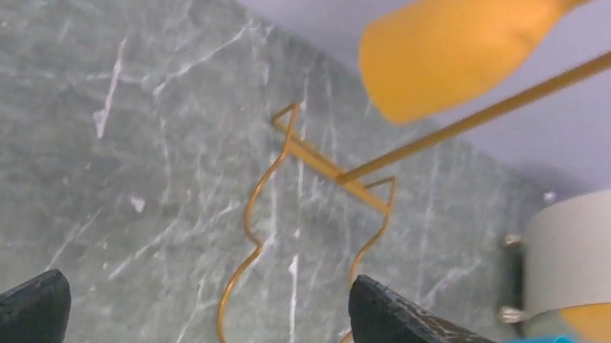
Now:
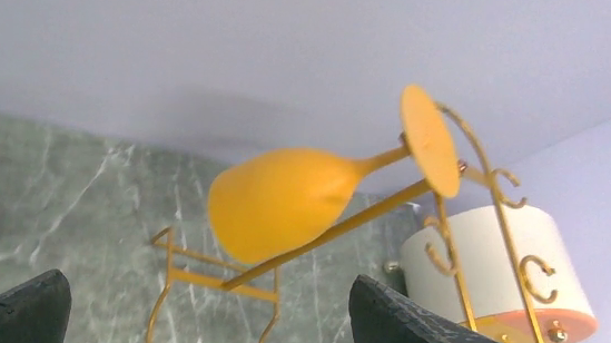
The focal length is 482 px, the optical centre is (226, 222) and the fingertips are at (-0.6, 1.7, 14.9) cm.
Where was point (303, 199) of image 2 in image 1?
[482, 40]
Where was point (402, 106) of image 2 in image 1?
out of view
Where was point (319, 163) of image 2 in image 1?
out of view
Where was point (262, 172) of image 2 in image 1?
[429, 13]
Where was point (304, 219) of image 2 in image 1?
[481, 64]
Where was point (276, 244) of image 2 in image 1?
[438, 97]
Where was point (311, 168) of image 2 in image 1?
[496, 4]
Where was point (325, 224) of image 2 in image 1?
[506, 73]
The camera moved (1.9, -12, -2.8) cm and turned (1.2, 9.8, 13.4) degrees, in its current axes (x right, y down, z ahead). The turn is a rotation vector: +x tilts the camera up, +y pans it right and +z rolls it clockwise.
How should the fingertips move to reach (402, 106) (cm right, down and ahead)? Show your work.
In image 1: out of view, so can't triangulate
Depth by eye ≈ 28.0 cm
Right of the camera = (x − centre x) × depth ÷ focal length = (402 − 226) × 28.0 ÷ 482 = 10.2 cm
Down from the camera = (y − centre y) × depth ÷ focal length = (106 − 222) × 28.0 ÷ 482 = -6.7 cm
Offset = (right, down, depth) − fingertips = (10.2, -6.7, 28.0) − (-0.6, 1.7, 14.9) = (10.8, -8.4, 13.1) cm
Would the fingertips close on that exact spot? no
